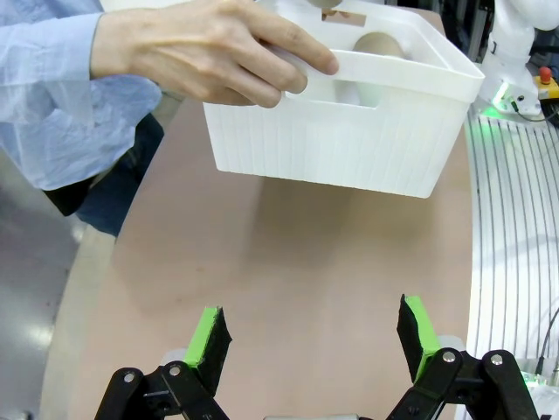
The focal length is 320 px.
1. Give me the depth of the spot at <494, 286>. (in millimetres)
515 millimetres
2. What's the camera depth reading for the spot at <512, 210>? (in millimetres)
571 millimetres
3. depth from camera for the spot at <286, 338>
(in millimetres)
420 millimetres
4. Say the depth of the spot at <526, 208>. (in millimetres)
565 millimetres
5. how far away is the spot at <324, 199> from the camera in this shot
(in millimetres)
506 millimetres
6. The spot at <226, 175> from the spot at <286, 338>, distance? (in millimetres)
301 millimetres
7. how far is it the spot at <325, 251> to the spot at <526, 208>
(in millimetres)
504 millimetres
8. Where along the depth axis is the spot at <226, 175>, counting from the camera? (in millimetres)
563 millimetres
